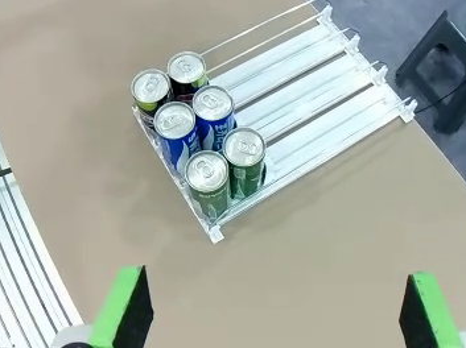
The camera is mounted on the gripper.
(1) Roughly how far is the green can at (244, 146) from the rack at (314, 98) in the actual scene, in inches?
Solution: I get 9.1 in.
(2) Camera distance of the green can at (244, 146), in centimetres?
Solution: The green can at (244, 146) sits about 56.4 cm away.
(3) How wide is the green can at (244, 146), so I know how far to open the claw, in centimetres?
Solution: Close to 4.4 cm.
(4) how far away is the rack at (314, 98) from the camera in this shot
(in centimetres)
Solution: Maybe 75.4 cm.
